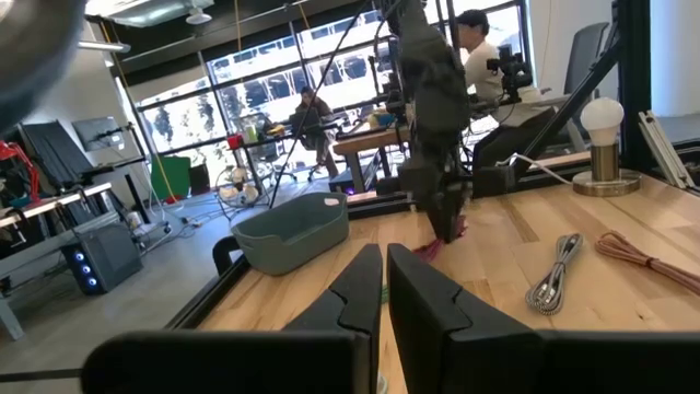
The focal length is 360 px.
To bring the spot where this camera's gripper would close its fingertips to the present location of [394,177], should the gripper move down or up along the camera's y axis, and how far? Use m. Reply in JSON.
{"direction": "up", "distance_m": 0.053}

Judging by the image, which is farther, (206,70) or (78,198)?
(206,70)

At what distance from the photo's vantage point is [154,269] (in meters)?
3.31

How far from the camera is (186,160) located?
4.57 metres

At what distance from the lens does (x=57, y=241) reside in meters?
2.80

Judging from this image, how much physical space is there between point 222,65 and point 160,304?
3222 mm

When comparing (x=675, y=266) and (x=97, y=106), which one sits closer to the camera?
(x=675, y=266)

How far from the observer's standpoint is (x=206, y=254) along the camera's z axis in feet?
11.01

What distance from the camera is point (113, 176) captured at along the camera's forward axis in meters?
3.61

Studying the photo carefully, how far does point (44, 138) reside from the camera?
3103 millimetres

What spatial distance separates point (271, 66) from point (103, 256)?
2.89 meters

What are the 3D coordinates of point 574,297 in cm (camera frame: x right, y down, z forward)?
(23.8, 10.3, 37.6)

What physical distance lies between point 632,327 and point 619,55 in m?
0.50

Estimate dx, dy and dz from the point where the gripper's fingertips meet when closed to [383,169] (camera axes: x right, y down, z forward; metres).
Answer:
(0.264, -0.298, 3.035)

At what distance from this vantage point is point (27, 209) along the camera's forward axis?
105.90 inches

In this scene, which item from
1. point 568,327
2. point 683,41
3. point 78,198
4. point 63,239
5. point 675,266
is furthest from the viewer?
point 683,41

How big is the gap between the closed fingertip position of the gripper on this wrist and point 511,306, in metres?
0.34

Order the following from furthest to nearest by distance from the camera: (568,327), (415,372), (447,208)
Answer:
1. (447,208)
2. (568,327)
3. (415,372)

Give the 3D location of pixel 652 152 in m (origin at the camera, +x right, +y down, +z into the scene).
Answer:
(0.518, -0.083, 0.605)

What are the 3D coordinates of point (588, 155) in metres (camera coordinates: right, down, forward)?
(0.495, -0.094, 0.735)

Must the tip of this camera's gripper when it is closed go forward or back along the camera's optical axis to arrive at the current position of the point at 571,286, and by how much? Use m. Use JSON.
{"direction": "forward", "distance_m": 0.285}

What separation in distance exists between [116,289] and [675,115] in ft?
18.34

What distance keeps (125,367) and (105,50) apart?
17.578ft

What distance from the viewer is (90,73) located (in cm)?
395.9

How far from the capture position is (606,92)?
633mm

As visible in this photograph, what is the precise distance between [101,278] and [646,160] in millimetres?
3593

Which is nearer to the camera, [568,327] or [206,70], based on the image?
[568,327]
